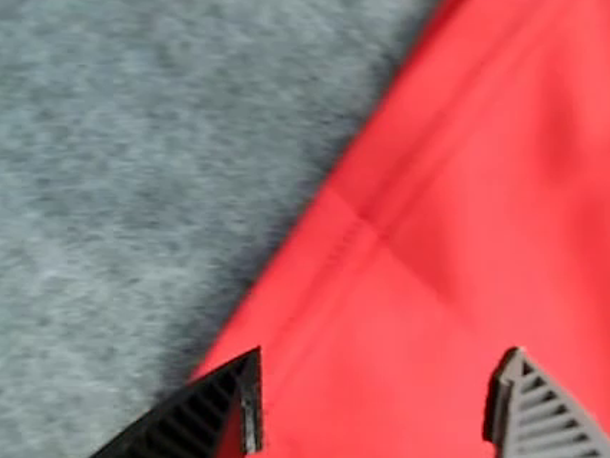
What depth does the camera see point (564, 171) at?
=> Looking through the camera, point (564, 171) is about 15.8 centimetres away.
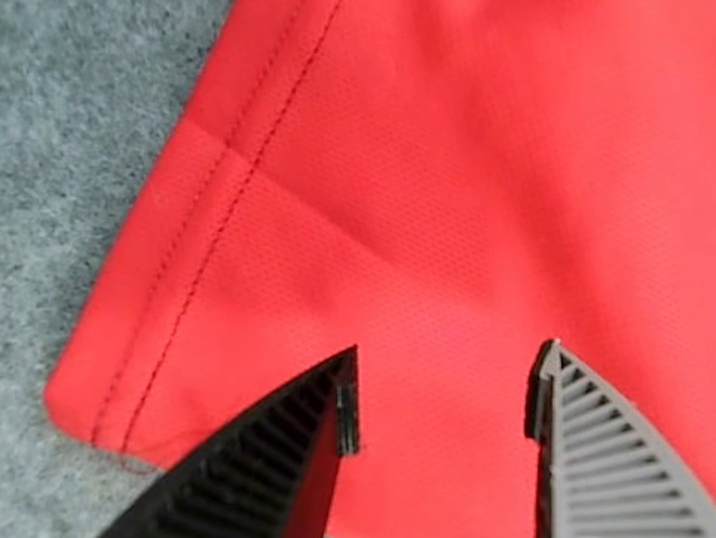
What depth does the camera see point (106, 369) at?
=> Looking through the camera, point (106, 369) is about 14.8 centimetres away.
